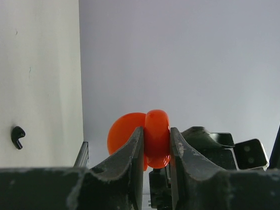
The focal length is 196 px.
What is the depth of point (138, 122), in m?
0.16
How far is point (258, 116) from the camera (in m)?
0.90
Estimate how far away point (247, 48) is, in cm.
78.0
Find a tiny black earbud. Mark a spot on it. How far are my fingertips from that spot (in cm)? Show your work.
Where the fingertips would meet: pixel (157, 129), depth ≈ 14.9 cm
Tiny black earbud: pixel (17, 136), depth ≈ 24.1 cm
Ahead = object depth - fingertip depth = 24.1 - 14.9 = 9.2 cm
Right of the fingertips ≈ -17.6 cm
Down from the fingertips ≈ 2.1 cm
Total distance = √(ahead² + right² + down²) = √(9.2² + (-17.6)² + 2.1²) = 20.0 cm
